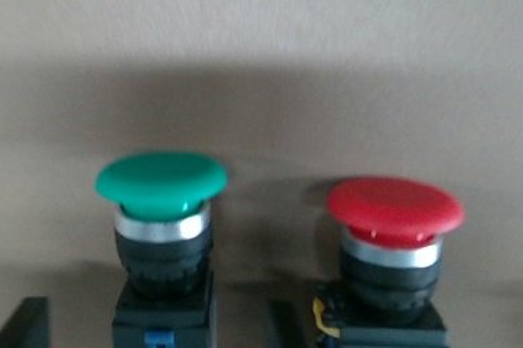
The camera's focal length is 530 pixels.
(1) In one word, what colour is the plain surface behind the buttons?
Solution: Grey
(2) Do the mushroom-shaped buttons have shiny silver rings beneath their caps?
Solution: Yes, they do.
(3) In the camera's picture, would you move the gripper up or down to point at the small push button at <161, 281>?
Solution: up
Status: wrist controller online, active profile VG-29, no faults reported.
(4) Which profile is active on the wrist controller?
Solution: VG-29
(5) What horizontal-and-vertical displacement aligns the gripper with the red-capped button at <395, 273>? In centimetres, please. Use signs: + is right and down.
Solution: (6.9, -2.0)
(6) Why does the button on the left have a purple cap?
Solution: The cap of the button on the left is actually green, not purple.
